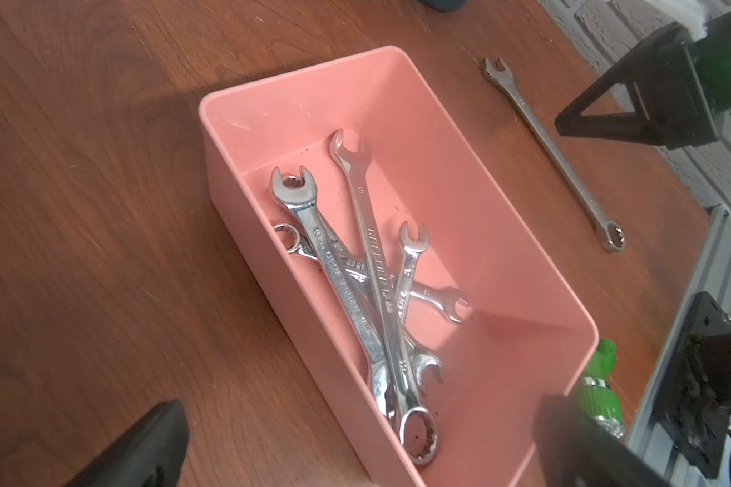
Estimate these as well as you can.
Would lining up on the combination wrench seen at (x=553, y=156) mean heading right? yes
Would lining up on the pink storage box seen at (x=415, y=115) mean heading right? yes
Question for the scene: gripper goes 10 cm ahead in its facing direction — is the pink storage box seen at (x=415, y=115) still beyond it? yes
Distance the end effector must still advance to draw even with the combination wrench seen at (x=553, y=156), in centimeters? 35 cm
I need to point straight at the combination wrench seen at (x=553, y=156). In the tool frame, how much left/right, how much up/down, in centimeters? right: 22 cm, then down: 8 cm
